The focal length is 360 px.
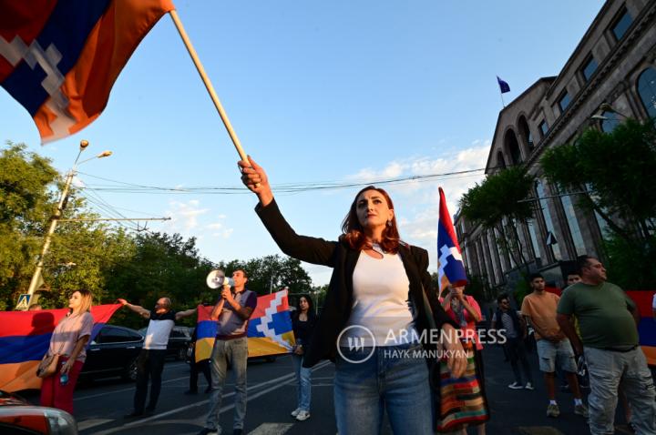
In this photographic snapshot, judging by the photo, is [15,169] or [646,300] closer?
[646,300]

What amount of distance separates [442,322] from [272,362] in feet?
59.2

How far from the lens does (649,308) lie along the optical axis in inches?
246

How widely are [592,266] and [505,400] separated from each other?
143 inches

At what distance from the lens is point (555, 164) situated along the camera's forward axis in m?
19.9

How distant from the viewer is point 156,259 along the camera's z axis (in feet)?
114

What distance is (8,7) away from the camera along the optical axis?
8.57 feet

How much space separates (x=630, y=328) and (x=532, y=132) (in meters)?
36.8

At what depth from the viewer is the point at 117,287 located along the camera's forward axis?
2802cm

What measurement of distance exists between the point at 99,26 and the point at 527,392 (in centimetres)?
882

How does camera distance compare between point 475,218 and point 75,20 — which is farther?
point 475,218

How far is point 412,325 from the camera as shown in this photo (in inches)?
80.1

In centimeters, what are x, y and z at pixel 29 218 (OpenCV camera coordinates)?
(-1445, 7, 1730)

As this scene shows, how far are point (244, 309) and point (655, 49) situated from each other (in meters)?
25.4

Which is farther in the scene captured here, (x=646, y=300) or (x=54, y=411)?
(x=646, y=300)

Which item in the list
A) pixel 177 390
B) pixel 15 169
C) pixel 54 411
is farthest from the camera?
pixel 15 169

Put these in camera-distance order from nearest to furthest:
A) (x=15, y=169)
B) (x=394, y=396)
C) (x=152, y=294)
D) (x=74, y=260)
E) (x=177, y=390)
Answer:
(x=394, y=396), (x=177, y=390), (x=15, y=169), (x=74, y=260), (x=152, y=294)

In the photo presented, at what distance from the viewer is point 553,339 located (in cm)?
567

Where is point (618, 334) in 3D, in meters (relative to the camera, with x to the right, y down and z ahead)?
(3.08, 1.24, 3.79)

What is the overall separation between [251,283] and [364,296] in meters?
67.4

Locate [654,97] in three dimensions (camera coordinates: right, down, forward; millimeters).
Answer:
(17524, -6428, 19156)

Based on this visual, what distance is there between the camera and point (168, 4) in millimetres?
2381

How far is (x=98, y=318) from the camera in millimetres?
7164
